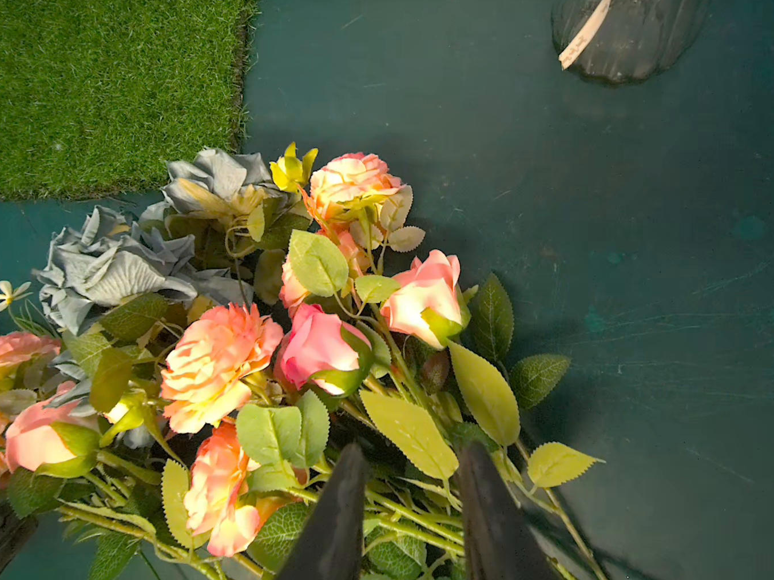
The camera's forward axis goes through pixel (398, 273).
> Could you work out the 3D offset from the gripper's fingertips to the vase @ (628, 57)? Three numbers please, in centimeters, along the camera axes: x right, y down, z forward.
[14.9, -17.7, 17.0]
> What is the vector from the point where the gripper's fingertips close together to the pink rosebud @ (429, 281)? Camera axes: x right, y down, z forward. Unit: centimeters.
[1.2, -3.4, 16.5]
